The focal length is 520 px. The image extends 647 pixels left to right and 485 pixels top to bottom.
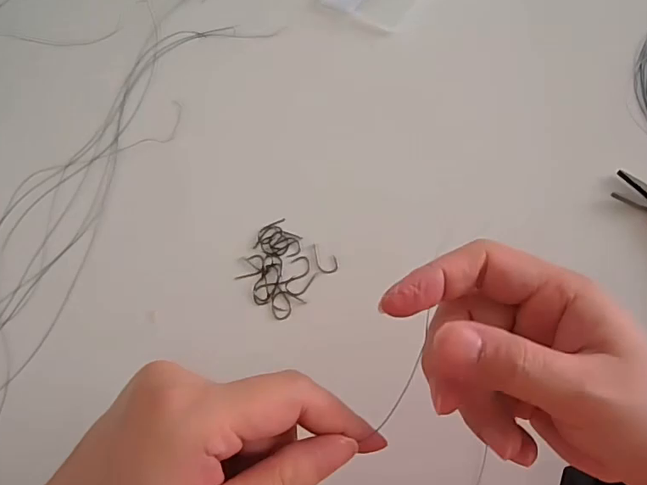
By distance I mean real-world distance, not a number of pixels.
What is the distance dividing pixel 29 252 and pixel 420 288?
325 mm

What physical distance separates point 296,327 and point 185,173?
13.6cm

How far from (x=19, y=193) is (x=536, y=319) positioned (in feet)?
1.28

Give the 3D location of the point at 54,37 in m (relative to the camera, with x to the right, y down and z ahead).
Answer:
(-0.254, -0.199, 0.419)

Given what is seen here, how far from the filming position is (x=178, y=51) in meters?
0.39

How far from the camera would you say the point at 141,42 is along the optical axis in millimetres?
399

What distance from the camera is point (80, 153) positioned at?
380 millimetres

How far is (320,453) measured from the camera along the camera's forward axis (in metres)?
0.17

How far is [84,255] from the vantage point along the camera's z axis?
0.36 meters

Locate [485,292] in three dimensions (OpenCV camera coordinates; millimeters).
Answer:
(62, 19, 192)

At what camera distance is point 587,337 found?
0.17 meters

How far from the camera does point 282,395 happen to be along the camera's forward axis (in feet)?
0.55

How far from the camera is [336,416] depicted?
17.5 cm

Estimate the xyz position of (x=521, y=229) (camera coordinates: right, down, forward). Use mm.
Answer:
(127, -10, 319)

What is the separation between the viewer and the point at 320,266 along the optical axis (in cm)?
33.6
